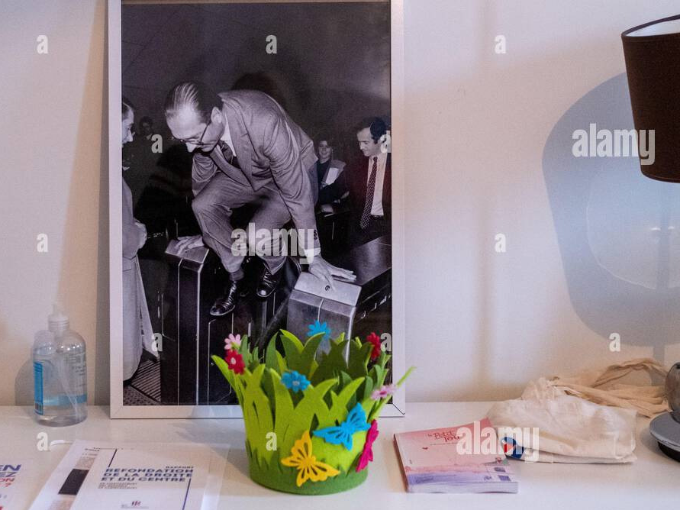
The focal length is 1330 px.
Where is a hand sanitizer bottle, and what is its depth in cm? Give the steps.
Pixel: (59, 373)
Endpoints: (57, 306), (60, 425)
Apparent size = √((60 − 57)² + (425 − 306)²) = 119 px
Physical size ≈ 16.6 cm
Distance from the camera = focal length × physical size ÷ apparent size = 1330 × 16.6 ÷ 119 = 185.5 cm
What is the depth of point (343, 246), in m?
1.884
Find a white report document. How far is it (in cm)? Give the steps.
Pixel: (122, 495)
Endpoints: (33, 503), (221, 482)
Apparent size = √((221 − 33)² + (503 − 482)²) = 189 px
Physical size ≈ 22.9 cm
Distance from the camera = focal length × physical size ÷ apparent size = 1330 × 22.9 ÷ 189 = 161.1 cm
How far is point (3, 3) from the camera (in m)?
1.862
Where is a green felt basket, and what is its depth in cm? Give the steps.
Pixel: (309, 409)
Endpoints: (283, 331), (335, 491)
Apparent size = √((335 − 283)² + (491 − 331)²) = 168 px
Physical size ≈ 20.5 cm
Distance from the camera = focal length × physical size ÷ apparent size = 1330 × 20.5 ÷ 168 = 162.3 cm
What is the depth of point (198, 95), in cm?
186.4
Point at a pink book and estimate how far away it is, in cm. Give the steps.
Pixel: (449, 447)
Endpoints: (398, 452), (499, 442)
Apparent size = √((499 − 398)² + (452 − 442)²) = 101 px
Physical size ≈ 13.2 cm
Distance from the camera = focal length × physical size ÷ apparent size = 1330 × 13.2 ÷ 101 = 173.8 cm
